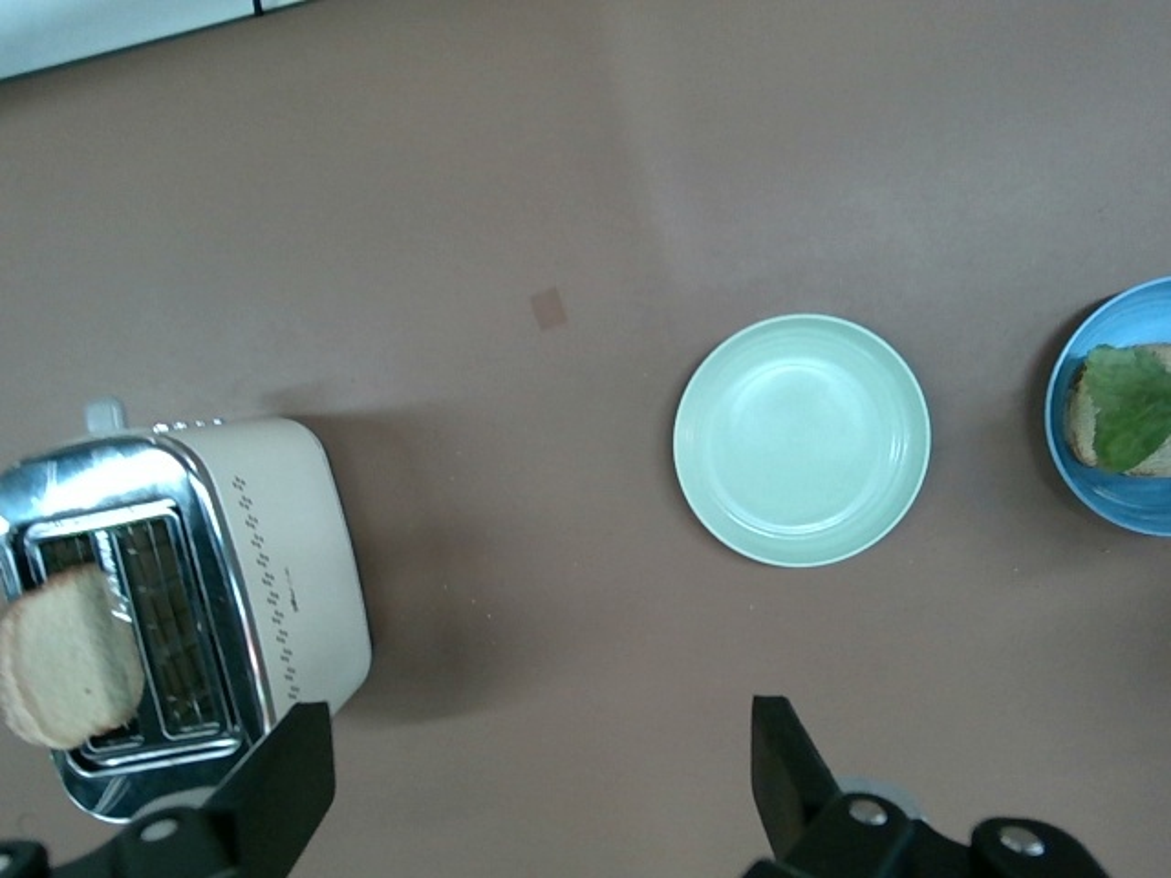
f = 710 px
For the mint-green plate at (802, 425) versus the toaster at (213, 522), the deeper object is the mint-green plate.
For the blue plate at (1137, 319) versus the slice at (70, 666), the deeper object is the blue plate.
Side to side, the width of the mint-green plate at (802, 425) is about 20.1 centimetres.
